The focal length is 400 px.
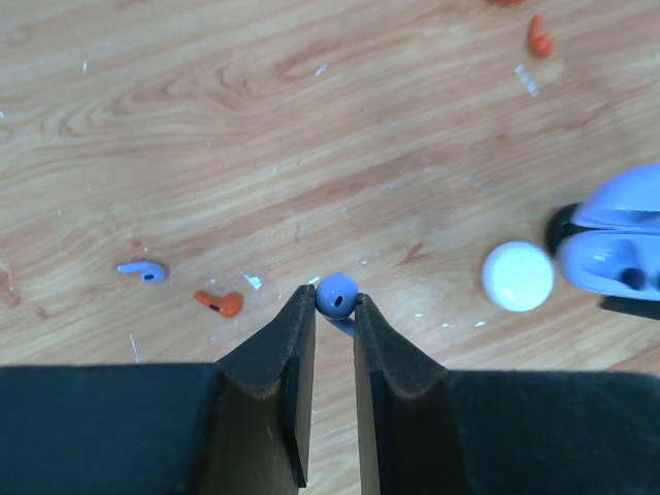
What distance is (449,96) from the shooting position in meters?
0.298

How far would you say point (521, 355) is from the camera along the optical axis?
29.6 cm

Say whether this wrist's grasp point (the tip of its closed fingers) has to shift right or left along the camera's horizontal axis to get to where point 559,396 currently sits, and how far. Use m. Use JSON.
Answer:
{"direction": "right", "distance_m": 0.019}

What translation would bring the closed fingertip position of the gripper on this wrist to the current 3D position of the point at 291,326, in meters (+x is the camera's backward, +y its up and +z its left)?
(0.043, -0.001, 0.011)

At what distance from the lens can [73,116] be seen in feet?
0.909

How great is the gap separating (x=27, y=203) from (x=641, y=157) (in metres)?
0.452

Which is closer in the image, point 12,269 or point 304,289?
point 304,289

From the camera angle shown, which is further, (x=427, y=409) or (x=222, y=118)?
(x=222, y=118)

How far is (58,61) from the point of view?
27.7 centimetres

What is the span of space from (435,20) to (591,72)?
0.128 meters

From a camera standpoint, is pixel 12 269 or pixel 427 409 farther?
pixel 12 269

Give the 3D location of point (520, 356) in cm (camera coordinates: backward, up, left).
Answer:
(-29.6, -7.8, -13.6)

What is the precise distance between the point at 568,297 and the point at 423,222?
0.409ft

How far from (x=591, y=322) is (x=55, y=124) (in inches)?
16.28

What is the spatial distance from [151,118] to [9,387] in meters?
0.289

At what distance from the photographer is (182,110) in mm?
283

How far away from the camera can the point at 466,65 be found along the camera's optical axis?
0.985ft

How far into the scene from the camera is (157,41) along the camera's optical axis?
0.283m

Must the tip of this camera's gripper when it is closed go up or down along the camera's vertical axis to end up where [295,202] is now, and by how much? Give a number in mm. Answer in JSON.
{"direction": "up", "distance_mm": 53}

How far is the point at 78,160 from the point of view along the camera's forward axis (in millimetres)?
276

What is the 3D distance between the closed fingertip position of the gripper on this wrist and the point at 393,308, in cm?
14.8

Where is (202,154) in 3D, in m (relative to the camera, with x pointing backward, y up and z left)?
(-0.283, 0.068, 0.094)

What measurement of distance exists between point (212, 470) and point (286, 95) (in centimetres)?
28.4

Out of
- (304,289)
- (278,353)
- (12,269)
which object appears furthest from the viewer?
(12,269)

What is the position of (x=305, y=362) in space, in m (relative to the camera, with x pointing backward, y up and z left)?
(-0.093, -0.026, 0.007)

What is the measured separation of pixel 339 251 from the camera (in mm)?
288

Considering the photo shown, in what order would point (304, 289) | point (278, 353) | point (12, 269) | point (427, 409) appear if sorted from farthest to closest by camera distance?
point (12, 269) > point (304, 289) > point (278, 353) > point (427, 409)
